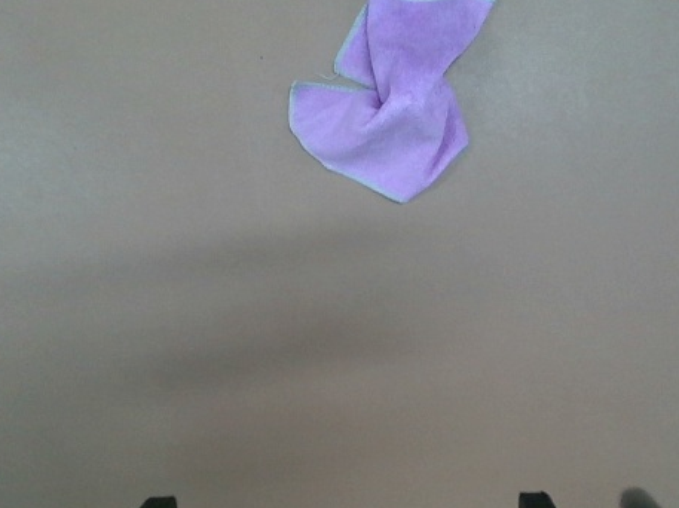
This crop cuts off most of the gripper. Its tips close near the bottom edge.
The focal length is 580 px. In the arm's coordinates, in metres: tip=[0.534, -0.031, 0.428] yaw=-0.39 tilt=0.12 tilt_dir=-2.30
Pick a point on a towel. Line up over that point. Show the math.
Towel: at (390, 132)
Going straight down, the gripper lands at: (390, 252)
Offset right in the image: about 0.001 m
Offset up in the image: about 0.117 m
Image right, in the arm's axes = (cos(yaw), sin(yaw)) = (cos(-0.39), sin(-0.39)) = (0.925, -0.380)
Image up, in the arm's axes = (-sin(yaw), cos(yaw)) = (0.380, 0.925)
Move = offset right * image right + offset up * image up = 0.001 * (0.925, -0.380) + 0.117 * (0.380, 0.925) = (0.045, 0.108) m
New position = tip + move = (0.534, -0.031) + (0.045, 0.108) = (0.579, 0.077) m
Length of the move = sqrt(0.045^2 + 0.108^2) = 0.117 m
Already lined up (within 0.02 m)? 0.117 >= 0.02, so no
